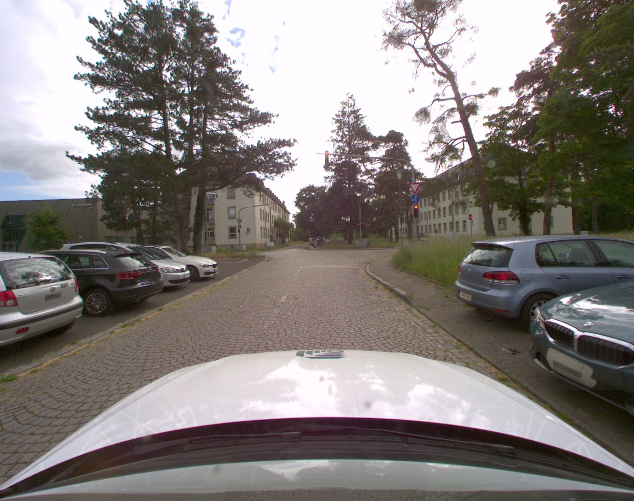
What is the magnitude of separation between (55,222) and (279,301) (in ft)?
162

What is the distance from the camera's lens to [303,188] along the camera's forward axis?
206 feet

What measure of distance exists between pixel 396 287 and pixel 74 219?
63757 millimetres

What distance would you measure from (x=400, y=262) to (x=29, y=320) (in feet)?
39.3

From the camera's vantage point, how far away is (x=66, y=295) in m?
4.91

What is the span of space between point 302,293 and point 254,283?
9.68 ft

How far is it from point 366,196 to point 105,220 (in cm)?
4075

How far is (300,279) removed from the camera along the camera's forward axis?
11474mm

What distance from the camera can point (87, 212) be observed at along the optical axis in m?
52.7

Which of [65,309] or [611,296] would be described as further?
[65,309]

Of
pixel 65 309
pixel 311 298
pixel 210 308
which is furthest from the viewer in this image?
pixel 311 298

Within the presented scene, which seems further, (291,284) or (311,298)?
(291,284)

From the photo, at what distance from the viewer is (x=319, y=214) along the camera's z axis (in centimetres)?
5901

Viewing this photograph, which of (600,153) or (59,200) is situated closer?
(600,153)

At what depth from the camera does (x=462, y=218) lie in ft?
194

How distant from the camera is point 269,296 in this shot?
8130mm

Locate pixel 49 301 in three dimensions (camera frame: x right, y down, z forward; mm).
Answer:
(-4099, 764, 4560)

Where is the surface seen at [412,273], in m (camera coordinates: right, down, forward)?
(3.51, 0.83, 10.86)

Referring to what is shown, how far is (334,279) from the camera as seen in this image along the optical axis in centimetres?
1134

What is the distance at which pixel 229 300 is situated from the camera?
308 inches

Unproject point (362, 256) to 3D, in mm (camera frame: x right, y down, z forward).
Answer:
(3745, 464, 24164)

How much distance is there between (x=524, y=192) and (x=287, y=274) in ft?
78.4

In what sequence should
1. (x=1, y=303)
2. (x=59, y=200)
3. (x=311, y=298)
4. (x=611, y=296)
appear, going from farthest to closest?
(x=59, y=200)
(x=311, y=298)
(x=1, y=303)
(x=611, y=296)
